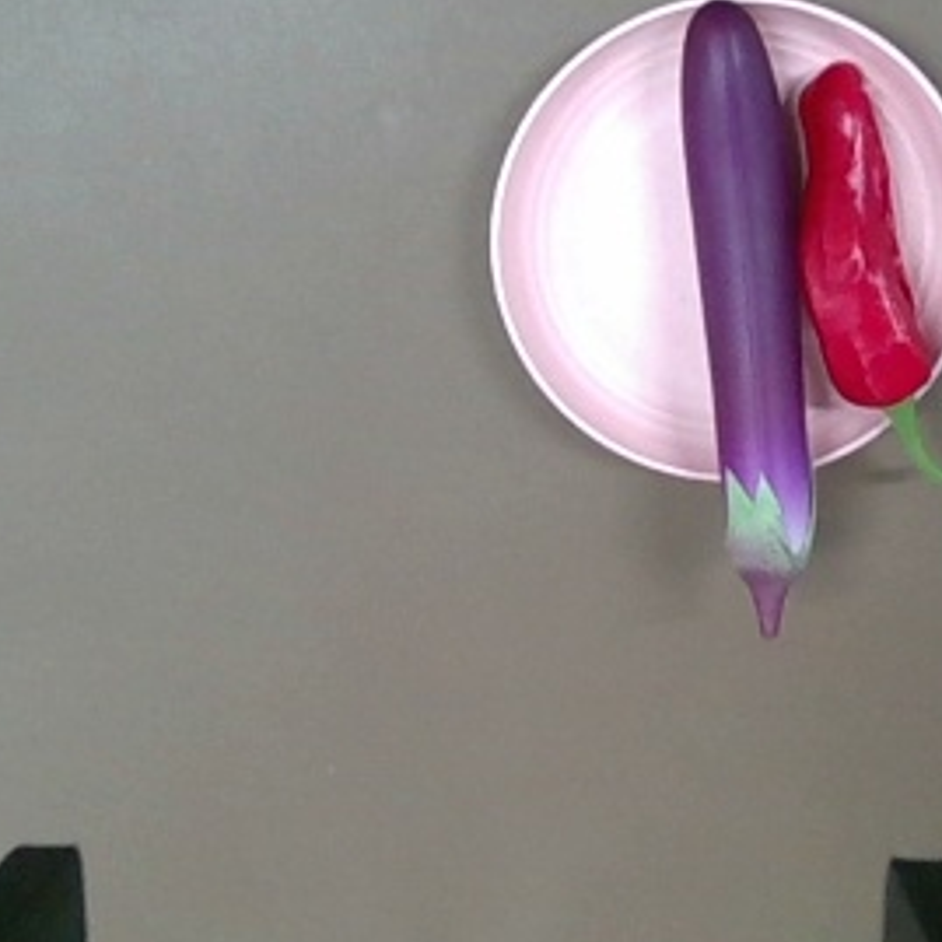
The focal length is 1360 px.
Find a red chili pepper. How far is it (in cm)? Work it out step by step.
Position in the image: (852, 257)
Edge pixels: (809, 89), (904, 445)
Apparent size = √((904 − 809)² + (445 − 89)²) = 368 px
True size ≈ 15.4 cm
Depth = focal length × true size / apparent size = 1360 × 15.4 / 368 = 56.9 cm
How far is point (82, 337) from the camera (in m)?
0.604
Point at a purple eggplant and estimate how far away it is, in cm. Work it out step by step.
Position in the image: (744, 176)
Edge pixels: (724, 0), (786, 592)
Apparent size = √((786 − 724)² + (592 − 0)²) = 595 px
True size ≈ 23.0 cm
Depth = focal length × true size / apparent size = 1360 × 23.0 / 595 = 52.6 cm
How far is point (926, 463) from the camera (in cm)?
58.7
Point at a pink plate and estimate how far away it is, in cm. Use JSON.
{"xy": [597, 274], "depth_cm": 57.6}
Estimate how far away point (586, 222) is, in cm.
57.0
